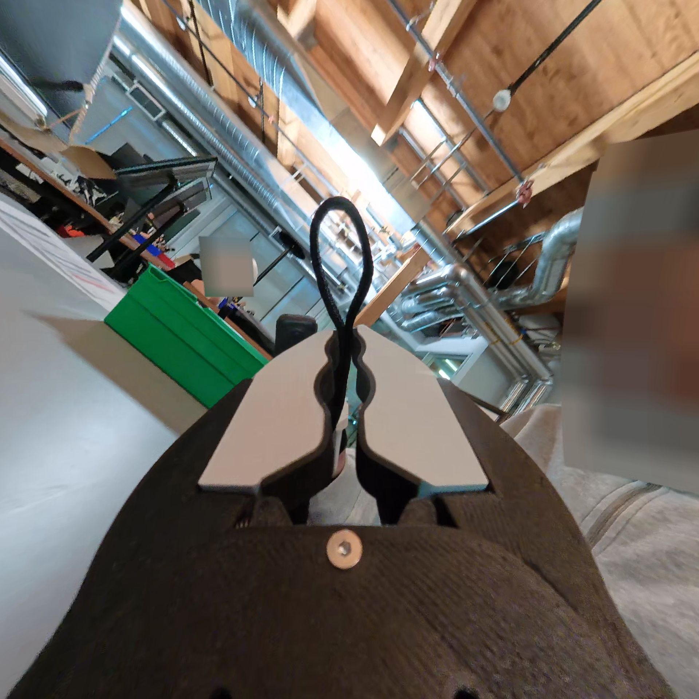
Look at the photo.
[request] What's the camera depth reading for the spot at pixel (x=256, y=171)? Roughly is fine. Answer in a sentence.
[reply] I'd estimate 16 ft.
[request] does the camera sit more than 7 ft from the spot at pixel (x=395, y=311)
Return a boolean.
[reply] True
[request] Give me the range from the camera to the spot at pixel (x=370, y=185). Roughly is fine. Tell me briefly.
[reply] 9 ft, roughly.
